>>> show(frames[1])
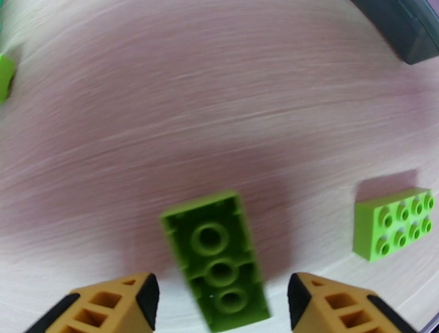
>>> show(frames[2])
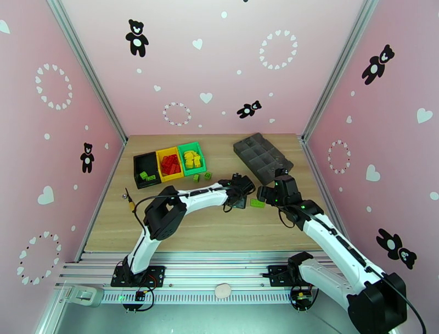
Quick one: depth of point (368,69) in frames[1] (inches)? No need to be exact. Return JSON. {"estimate_in": 4}
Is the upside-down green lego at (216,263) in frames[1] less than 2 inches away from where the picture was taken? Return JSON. {"estimate": false}
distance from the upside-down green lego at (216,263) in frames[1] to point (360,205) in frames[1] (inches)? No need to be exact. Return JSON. {"estimate_in": 3}
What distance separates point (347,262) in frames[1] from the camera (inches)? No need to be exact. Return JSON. {"estimate_in": 5}
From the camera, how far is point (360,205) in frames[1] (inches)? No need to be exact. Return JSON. {"estimate_in": 4}
